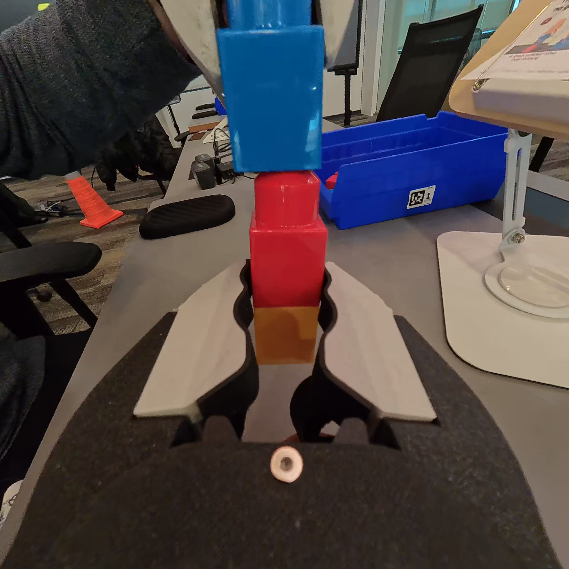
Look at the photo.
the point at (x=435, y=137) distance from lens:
53.2 cm
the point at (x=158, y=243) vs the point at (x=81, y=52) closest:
the point at (x=81, y=52)
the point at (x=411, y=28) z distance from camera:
114.4 cm
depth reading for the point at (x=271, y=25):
7.5 cm
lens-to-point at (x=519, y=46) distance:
22.6 cm
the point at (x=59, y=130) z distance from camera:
24.8 cm
